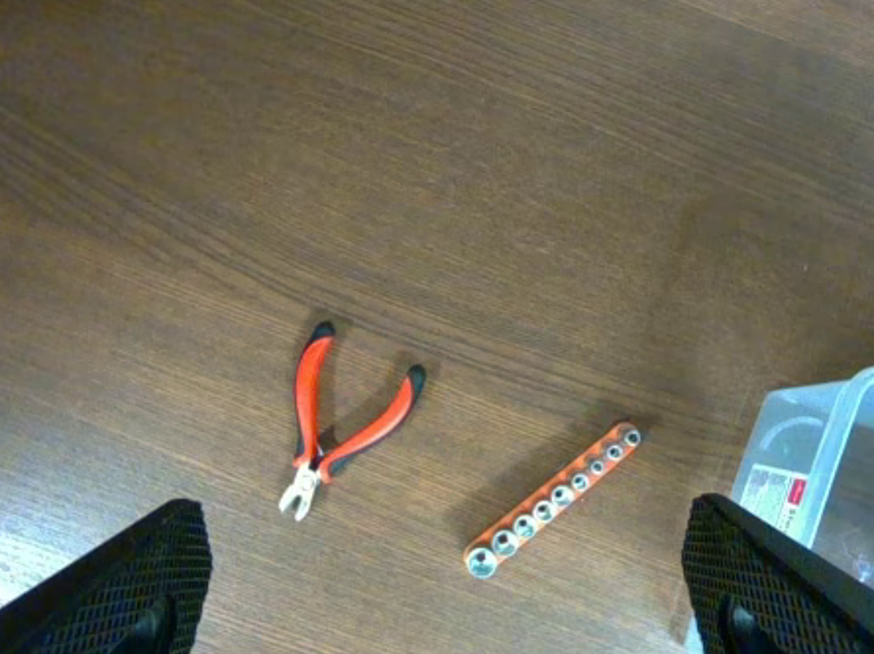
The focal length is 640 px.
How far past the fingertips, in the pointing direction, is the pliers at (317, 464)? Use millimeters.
~213mm.
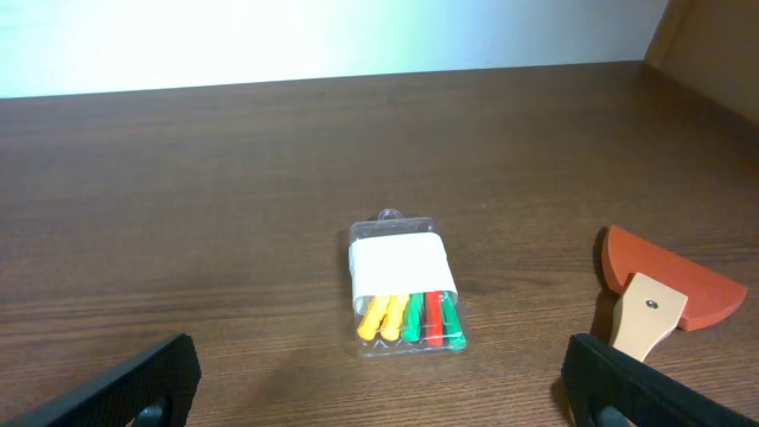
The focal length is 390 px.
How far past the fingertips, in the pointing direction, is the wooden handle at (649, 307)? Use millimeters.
~138mm.
